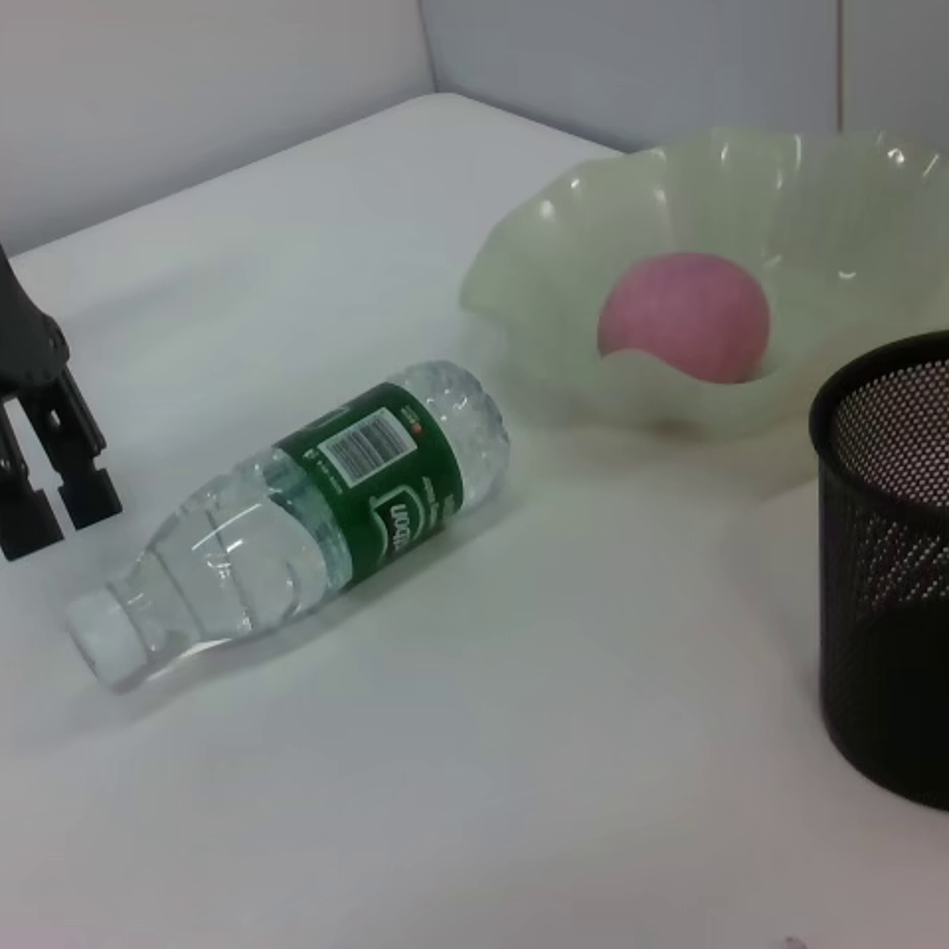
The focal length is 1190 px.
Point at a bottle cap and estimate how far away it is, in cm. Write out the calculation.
Location: (105, 633)
Edge pixels: (82, 599), (131, 678)
Size in pixels = sqrt((131 - 82)^2 + (678 - 599)^2) = 93 px
Real size ≈ 3.3 cm
Distance from the camera = focal length * real size / size in pixels = 1190 * 3.3 / 93 = 42.2 cm
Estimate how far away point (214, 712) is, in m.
0.426
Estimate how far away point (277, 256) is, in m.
0.738
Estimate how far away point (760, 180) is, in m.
0.572
